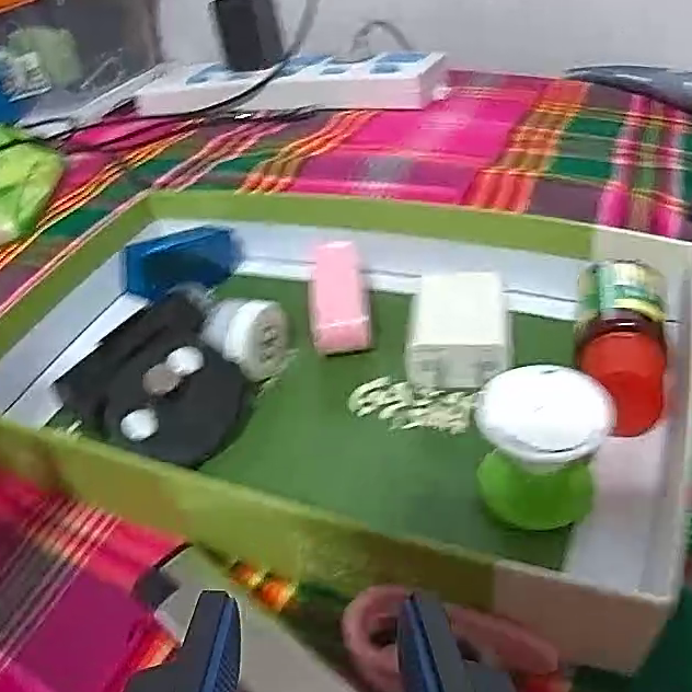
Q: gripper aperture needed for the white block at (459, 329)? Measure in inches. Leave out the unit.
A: 1.3
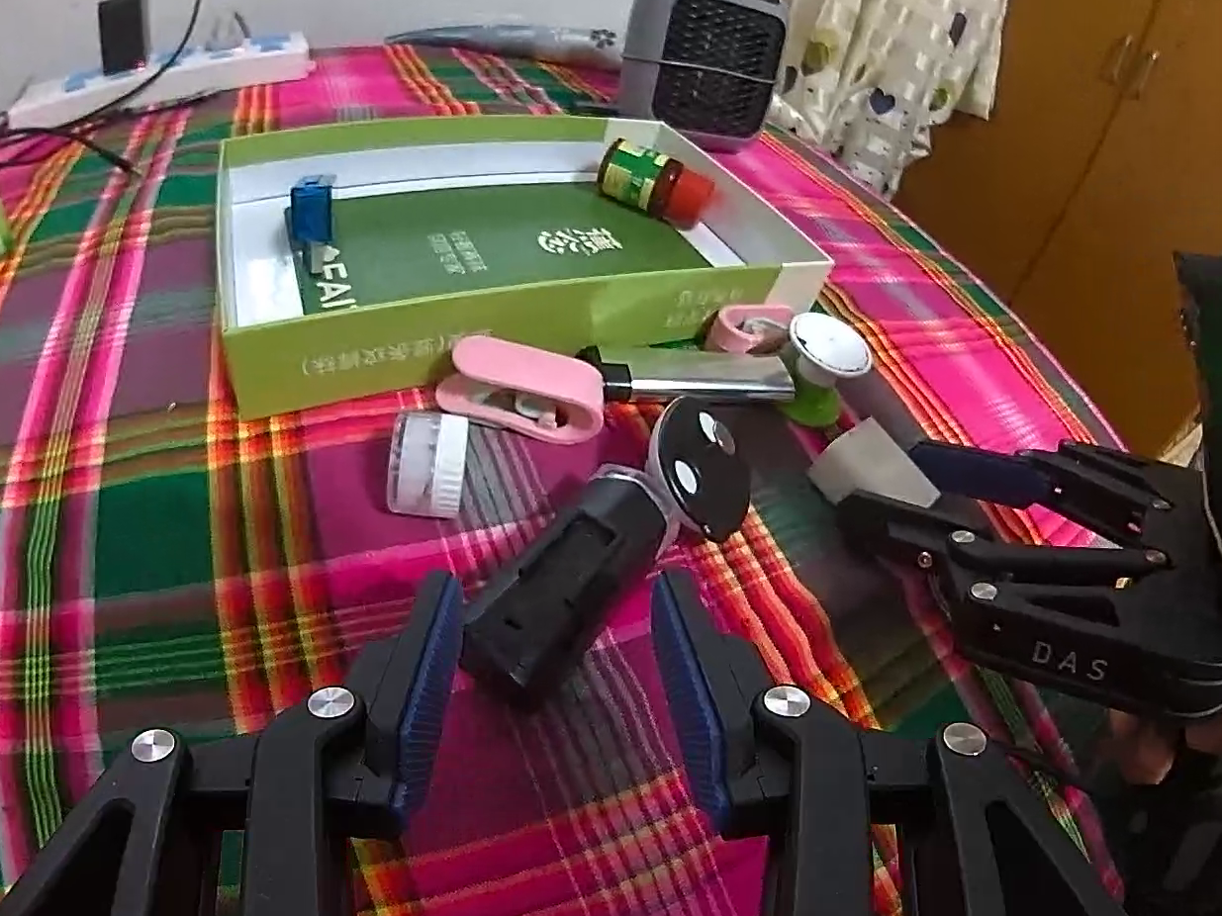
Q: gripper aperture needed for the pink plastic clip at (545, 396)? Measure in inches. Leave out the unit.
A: 1.0
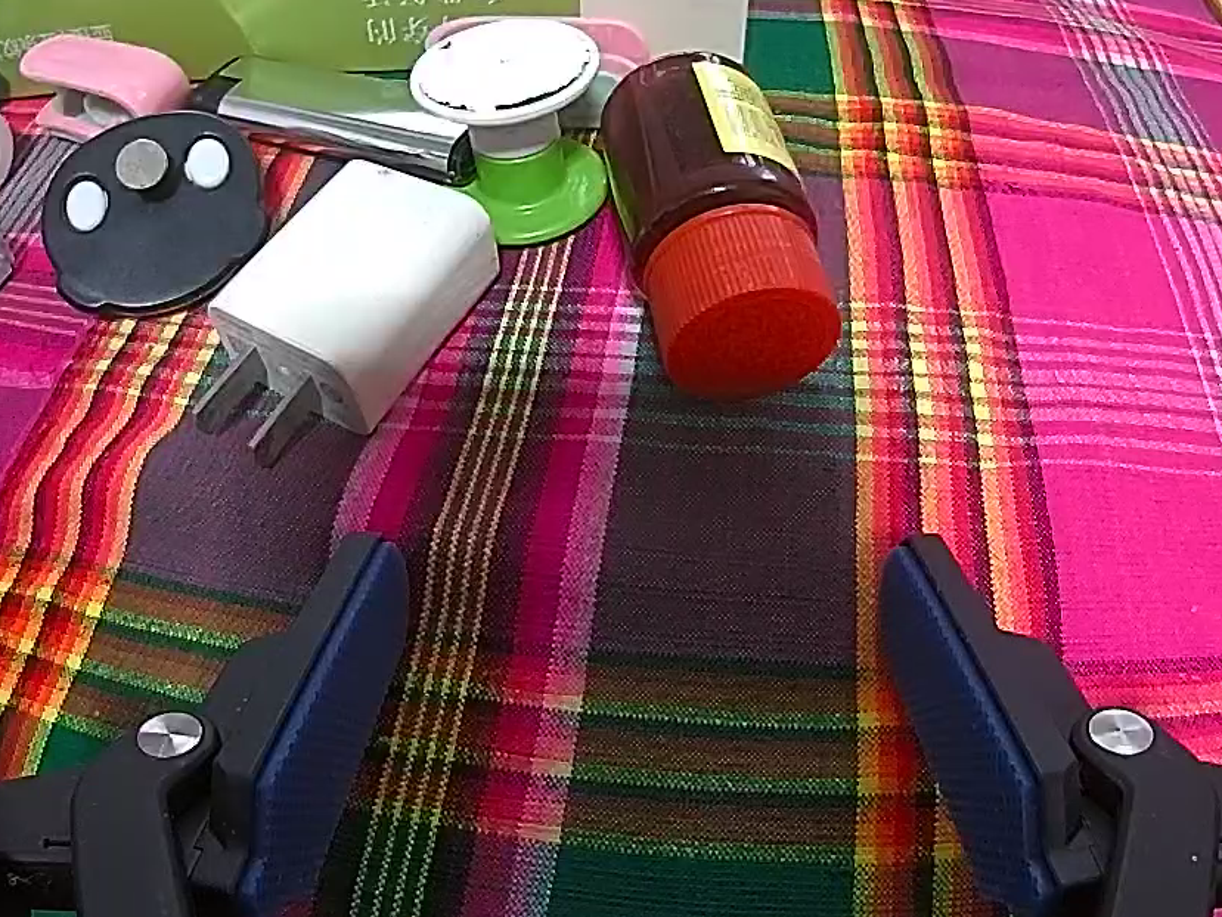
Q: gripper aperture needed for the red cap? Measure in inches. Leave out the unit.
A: 1.0
